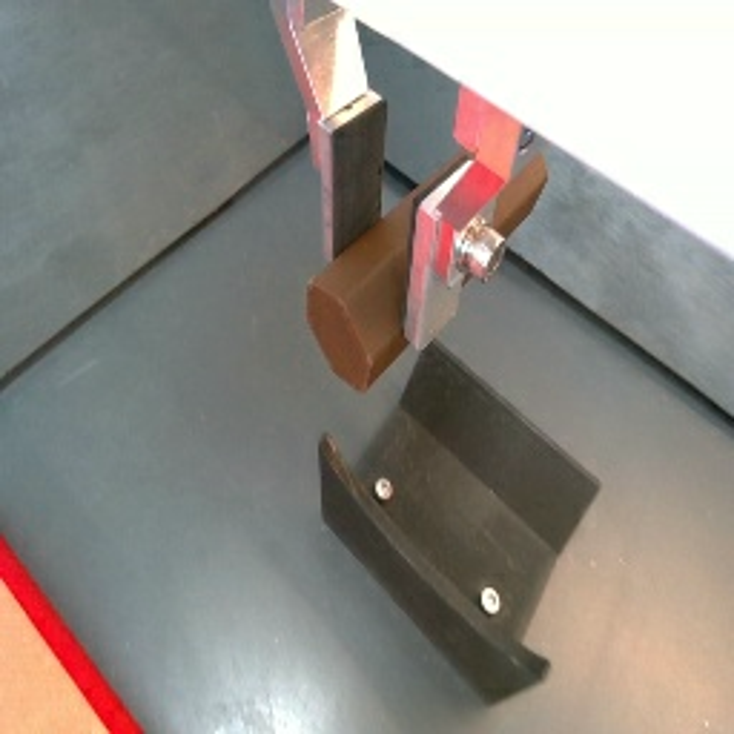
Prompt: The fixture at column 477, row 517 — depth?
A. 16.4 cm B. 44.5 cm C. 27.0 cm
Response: C

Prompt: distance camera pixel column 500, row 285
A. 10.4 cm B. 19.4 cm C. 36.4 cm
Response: C

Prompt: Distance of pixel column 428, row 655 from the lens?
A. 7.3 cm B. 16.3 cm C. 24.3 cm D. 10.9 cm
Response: C

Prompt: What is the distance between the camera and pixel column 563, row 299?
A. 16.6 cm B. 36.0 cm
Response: B

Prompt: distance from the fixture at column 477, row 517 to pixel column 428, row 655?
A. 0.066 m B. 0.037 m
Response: A

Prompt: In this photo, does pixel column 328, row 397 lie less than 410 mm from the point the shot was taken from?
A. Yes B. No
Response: A

